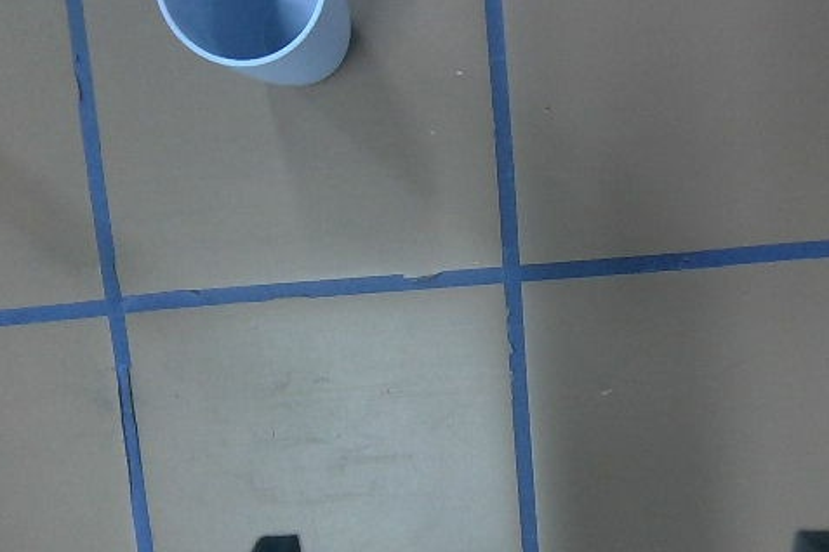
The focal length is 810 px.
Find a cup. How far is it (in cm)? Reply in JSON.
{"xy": [258, 6], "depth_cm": 44.8}
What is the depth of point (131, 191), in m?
0.48
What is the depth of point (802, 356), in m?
0.47
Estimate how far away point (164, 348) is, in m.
0.49
